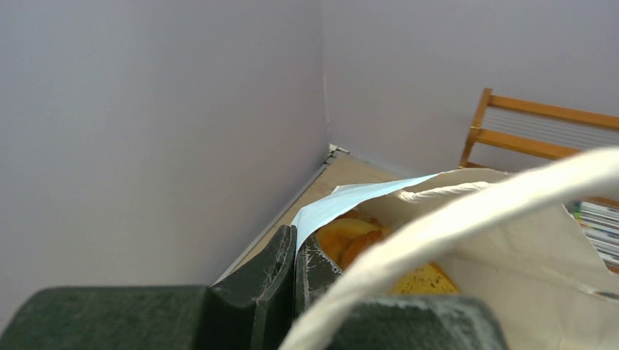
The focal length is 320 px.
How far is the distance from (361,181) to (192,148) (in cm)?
40.8

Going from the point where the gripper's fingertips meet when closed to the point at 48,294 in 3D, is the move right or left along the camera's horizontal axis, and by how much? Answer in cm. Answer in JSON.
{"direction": "left", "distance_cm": 2.1}

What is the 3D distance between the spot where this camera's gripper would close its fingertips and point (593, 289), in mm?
189

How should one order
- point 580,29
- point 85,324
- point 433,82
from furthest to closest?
point 433,82 > point 580,29 > point 85,324

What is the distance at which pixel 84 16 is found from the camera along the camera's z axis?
0.31 metres

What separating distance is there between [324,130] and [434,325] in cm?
78.6

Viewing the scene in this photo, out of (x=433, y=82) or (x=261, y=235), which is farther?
(x=261, y=235)

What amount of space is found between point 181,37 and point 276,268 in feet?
1.34

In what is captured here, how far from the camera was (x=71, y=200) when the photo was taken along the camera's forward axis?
14.51 inches

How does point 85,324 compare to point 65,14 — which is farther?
point 65,14

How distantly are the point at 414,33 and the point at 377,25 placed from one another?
69 mm

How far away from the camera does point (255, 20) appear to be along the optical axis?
1.607 feet

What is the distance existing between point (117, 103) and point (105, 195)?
0.12 m

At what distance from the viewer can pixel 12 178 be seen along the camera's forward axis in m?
0.32

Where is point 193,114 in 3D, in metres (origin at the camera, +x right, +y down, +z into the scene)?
(-0.178, -0.095, 0.466)

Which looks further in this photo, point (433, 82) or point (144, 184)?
point (433, 82)

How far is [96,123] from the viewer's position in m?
0.36

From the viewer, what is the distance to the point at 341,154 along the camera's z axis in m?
0.83

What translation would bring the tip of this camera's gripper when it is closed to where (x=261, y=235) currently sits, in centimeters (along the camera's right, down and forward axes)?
(-10.8, 10.2, 54.8)

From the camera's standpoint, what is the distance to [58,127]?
33.0cm

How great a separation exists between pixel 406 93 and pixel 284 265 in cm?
58.2

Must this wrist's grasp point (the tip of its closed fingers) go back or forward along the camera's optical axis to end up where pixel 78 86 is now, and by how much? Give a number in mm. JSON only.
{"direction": "forward", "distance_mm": 184}

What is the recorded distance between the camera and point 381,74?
2.019 ft

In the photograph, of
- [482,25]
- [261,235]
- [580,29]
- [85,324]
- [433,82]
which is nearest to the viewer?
[85,324]

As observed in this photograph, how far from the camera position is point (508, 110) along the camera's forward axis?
44.4cm

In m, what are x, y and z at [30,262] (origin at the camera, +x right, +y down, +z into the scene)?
(-0.326, 0.097, 0.358)

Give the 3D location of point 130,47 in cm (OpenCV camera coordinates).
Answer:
(-21.1, -15.1, 35.8)
